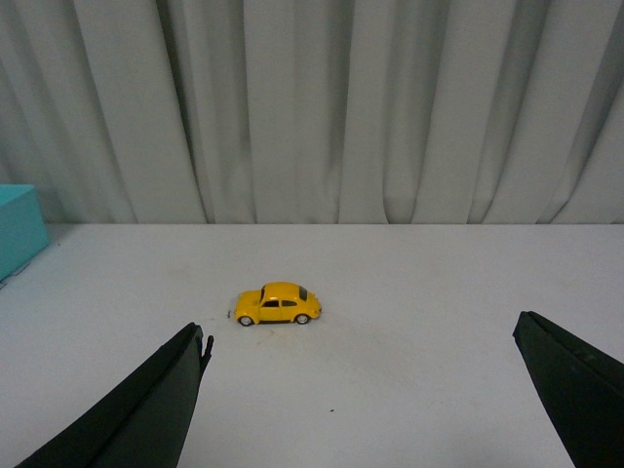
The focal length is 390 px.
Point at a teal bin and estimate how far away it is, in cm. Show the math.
Location: (24, 249)
Edge pixels: (24, 185), (24, 264)
Apparent span = 264 - 185 = 79 px
Physical span ~ 12.0 cm
Distance from the camera = focal length * physical span / apparent span = 390 * 12.0 / 79 = 59.2 cm
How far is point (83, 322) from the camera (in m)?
0.483
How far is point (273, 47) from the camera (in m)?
0.514
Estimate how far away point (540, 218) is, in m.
0.663
